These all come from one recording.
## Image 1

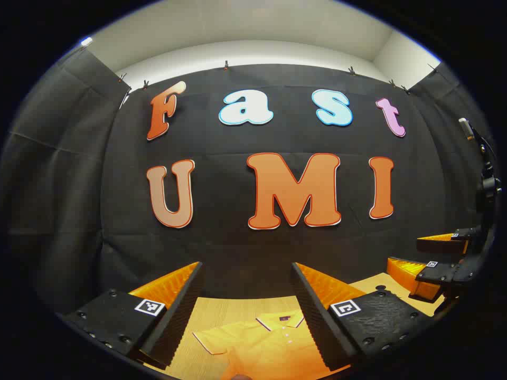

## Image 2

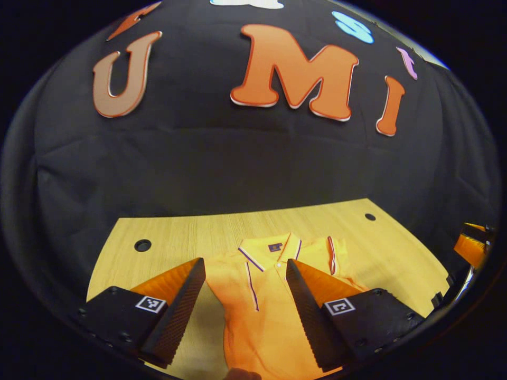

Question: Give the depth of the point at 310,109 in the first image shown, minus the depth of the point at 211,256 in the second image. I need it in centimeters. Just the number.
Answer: 28.6

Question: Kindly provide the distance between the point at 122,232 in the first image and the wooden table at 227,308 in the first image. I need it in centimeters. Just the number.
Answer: 64.2

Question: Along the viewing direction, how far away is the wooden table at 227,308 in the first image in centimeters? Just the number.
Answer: 55.2

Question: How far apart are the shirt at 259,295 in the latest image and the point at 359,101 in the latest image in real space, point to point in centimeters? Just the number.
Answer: 74.3

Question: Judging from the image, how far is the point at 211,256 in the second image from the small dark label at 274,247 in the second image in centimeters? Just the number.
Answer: 18.1

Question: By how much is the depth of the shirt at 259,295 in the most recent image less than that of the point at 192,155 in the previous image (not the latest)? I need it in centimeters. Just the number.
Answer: 38.0

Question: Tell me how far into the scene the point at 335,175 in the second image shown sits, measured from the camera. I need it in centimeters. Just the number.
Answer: 62.7

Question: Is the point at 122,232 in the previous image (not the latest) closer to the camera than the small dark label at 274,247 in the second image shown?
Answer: no

